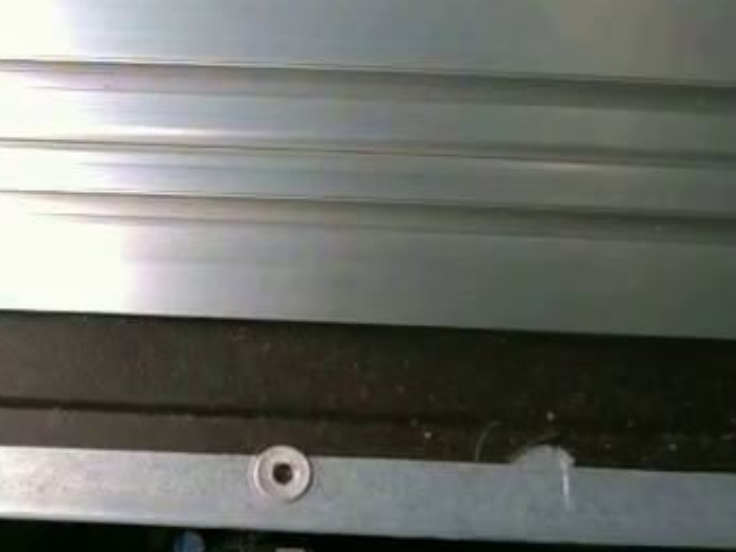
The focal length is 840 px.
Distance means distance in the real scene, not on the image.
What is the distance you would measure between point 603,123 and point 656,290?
0.173 feet

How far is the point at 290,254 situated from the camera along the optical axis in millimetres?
256

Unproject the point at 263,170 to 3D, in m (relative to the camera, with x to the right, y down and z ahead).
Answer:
(-0.032, -0.031, 0.257)

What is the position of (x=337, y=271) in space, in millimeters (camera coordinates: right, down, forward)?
(-9, -1, 256)

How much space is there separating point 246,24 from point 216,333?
0.204 meters

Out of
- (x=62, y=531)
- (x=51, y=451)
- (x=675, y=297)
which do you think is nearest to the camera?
(x=51, y=451)

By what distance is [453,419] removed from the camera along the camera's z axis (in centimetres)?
7.3

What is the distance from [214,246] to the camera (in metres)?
0.255

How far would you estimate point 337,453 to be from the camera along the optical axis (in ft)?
0.239

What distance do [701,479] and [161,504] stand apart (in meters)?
0.048

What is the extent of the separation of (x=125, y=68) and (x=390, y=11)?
0.266ft

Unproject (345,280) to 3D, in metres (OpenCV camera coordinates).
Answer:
(-0.007, 0.002, 0.256)

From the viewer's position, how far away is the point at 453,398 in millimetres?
73

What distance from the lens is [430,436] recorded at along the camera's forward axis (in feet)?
0.240

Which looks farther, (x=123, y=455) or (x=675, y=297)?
(x=675, y=297)

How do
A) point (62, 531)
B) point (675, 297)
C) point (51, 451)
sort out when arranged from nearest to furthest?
1. point (51, 451)
2. point (62, 531)
3. point (675, 297)

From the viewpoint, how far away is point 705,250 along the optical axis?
0.256 metres

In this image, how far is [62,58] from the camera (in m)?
0.258

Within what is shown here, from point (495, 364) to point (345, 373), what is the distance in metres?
0.013

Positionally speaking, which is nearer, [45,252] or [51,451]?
[51,451]

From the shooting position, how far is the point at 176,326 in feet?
0.239
